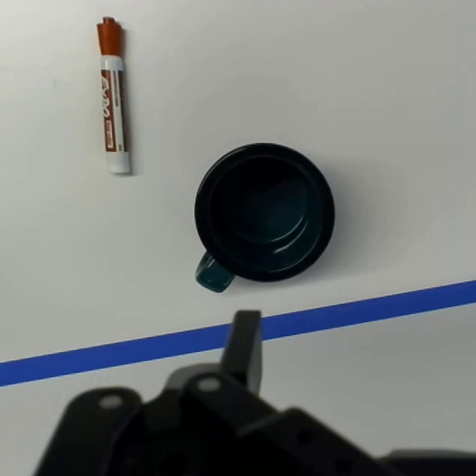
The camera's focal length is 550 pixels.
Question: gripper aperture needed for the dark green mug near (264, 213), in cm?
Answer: 10.3

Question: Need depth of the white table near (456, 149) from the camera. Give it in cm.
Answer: 49.5

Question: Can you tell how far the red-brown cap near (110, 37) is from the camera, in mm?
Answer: 427

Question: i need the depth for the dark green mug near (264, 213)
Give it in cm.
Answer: 48.1

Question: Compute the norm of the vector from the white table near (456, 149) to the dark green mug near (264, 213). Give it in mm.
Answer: 183

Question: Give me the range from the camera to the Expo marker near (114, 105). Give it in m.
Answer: 0.439

